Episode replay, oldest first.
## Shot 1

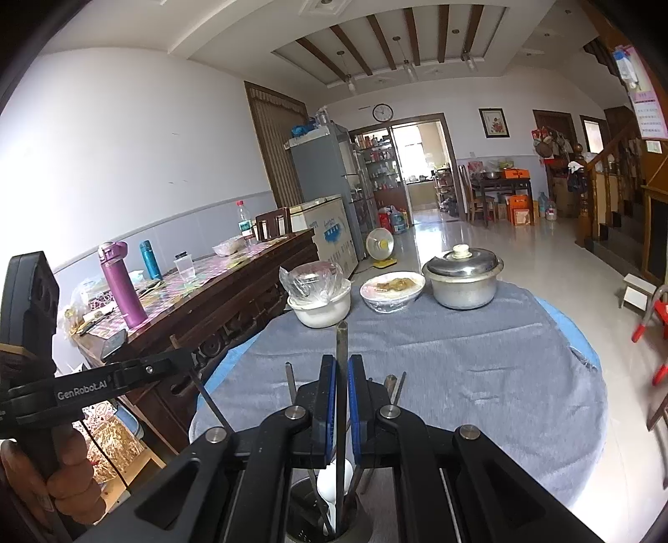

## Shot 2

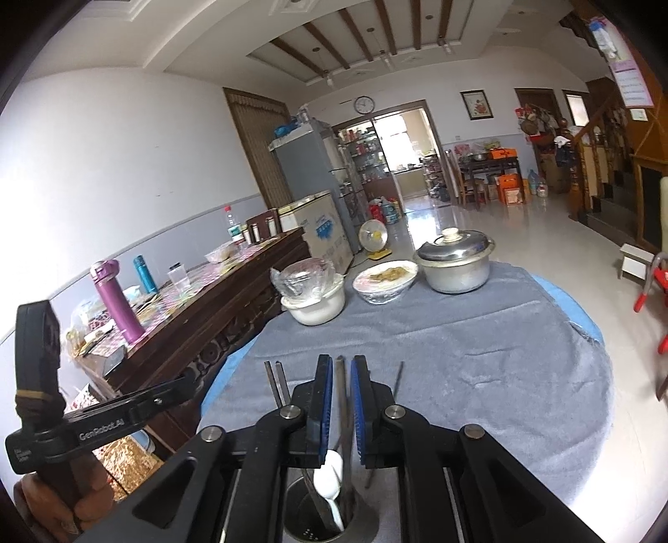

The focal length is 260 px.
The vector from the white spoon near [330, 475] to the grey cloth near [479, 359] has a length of 12.6 in.
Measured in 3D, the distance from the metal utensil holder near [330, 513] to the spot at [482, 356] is 13.5 in.
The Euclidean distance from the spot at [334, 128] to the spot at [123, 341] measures 189.7 in.
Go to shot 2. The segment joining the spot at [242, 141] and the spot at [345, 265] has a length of 71.5 in.
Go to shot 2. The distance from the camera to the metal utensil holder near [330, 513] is 7.3 in.
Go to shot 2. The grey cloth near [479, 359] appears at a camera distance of 15.0 in.
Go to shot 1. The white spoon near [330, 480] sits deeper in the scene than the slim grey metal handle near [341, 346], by 2.4 in.
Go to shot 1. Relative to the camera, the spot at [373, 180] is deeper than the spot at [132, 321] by 155.0 in.
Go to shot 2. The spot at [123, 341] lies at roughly 20.0 in from the camera.
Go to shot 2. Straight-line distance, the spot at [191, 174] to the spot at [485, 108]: 181.9 in.
